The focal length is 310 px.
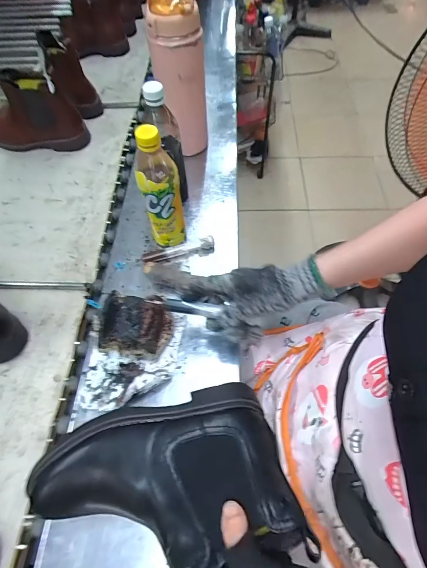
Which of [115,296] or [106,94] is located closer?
[115,296]

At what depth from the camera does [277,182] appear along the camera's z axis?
1.639 metres

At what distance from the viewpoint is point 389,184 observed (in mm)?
1577

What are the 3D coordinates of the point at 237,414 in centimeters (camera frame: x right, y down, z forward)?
(2.6, 14.5, 35.3)

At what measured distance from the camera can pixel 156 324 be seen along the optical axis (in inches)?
16.82

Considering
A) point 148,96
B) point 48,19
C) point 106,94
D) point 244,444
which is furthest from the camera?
point 48,19

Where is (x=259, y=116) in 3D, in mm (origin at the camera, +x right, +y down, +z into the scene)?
(209, -773, 1429)

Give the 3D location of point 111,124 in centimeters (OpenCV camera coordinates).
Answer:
(-26.9, -42.0, 81.8)

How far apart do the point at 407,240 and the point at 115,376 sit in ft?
1.366

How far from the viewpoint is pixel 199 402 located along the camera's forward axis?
1.198 ft

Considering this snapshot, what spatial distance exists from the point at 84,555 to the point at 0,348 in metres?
0.298

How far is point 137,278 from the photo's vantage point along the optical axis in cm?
54.1

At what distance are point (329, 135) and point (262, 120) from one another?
0.488 meters

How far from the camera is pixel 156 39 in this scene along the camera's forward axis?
506mm

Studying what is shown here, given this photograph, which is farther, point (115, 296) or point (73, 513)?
point (115, 296)

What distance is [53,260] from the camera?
1.985 ft

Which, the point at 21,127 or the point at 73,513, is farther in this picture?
the point at 21,127

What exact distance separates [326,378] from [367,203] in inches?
60.65

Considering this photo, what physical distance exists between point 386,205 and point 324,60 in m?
1.237

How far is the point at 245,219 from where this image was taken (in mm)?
1482

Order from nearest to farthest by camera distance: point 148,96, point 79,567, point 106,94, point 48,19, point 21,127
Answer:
point 79,567, point 148,96, point 21,127, point 106,94, point 48,19

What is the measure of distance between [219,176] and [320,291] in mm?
388

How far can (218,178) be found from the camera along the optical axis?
2.184 ft
